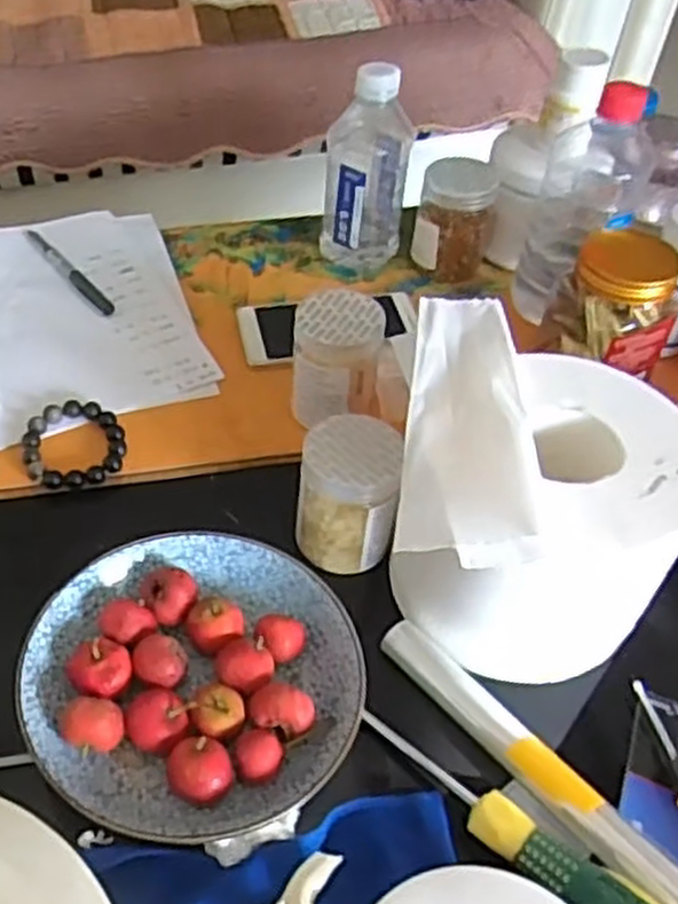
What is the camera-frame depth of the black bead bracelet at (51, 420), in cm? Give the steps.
Edges: (21, 445), (127, 445)
Physical size parallel to the image plane ≈ 7.4 cm
Apparent size = 127 - 21 = 106 px
Focal length ≈ 890 px
Distance from the camera = focal length · physical size / apparent size = 890 · 7.4 / 106 = 62.1 cm
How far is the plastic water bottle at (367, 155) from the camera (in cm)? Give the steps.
Edges: (382, 61), (352, 272)
Physical size parallel to the image plane ≈ 17.3 cm
Apparent size = √((382 - 352)² + (272 - 61)²) = 213 px
Distance from the camera = focal length · physical size / apparent size = 890 · 17.3 / 213 = 72.3 cm
